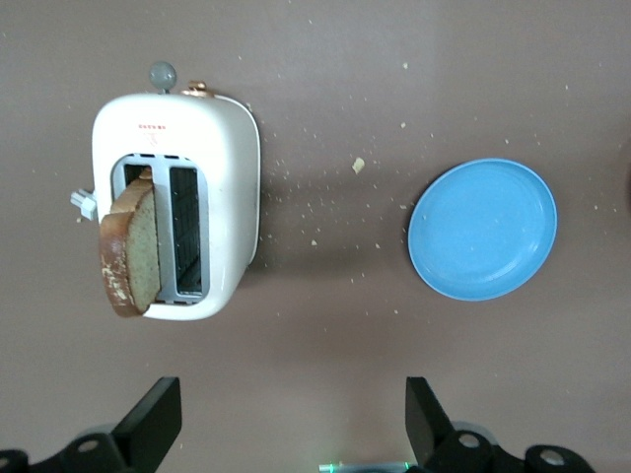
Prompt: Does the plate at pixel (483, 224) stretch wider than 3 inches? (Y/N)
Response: Y

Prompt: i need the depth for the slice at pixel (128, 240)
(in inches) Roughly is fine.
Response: 12 inches

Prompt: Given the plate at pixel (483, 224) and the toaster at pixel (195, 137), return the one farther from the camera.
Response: the plate

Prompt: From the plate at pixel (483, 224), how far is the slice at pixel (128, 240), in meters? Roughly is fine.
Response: 0.44 meters

